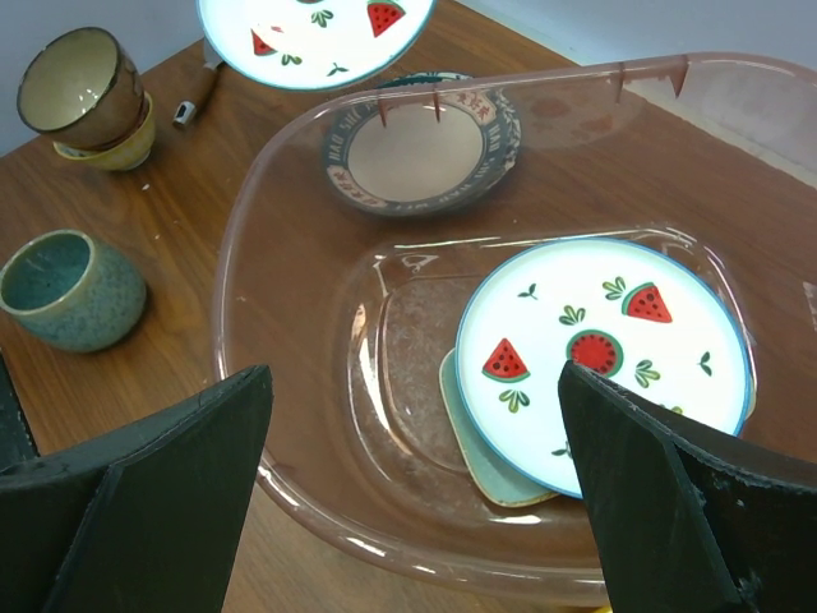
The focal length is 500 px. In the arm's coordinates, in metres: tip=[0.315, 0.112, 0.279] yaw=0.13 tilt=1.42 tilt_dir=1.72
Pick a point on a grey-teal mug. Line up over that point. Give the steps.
Grey-teal mug: at (72, 290)
Going straight down, the gripper lands at: (467, 516)
Offset right in the image ≈ -0.323 m
Offset up in the image ≈ 0.175 m
Image right, in the arm's axes = (cos(yaw), sin(yaw)) = (cos(0.13), sin(0.13)) = (0.992, 0.130)
Image up, in the arm's axes = (-sin(yaw), cos(yaw)) = (-0.130, 0.992)
Move = offset right × image right + offset up × image up = -0.323 × (0.992, 0.130) + 0.175 × (-0.130, 0.992) = (-0.343, 0.132) m
Target = tip + move = (0.315, 0.112) + (-0.343, 0.132) = (-0.028, 0.244) m
Distance to move = √((-0.343)² + 0.132²) = 0.368 m
Already lined up (within 0.02 m)? 0.368 ≥ 0.02, so no
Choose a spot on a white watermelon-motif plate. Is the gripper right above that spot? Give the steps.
White watermelon-motif plate: at (608, 305)
Going straight down, the gripper lands at: (467, 516)
Offset right in the image ≈ 0.121 m
Offset up in the image ≈ 0.147 m
Image right, in the arm's axes = (cos(yaw), sin(yaw)) = (cos(0.13), sin(0.13)) = (0.992, 0.130)
Image up, in the arm's axes = (-sin(yaw), cos(yaw)) = (-0.130, 0.992)
Move = offset right × image right + offset up × image up = 0.121 × (0.992, 0.130) + 0.147 × (-0.130, 0.992) = (0.101, 0.162) m
Target = tip + move = (0.315, 0.112) + (0.101, 0.162) = (0.416, 0.274) m
Distance to move = √(0.101² + 0.162²) = 0.191 m
Lined up (within 0.02 m)? 0.191 ≥ 0.02, so no
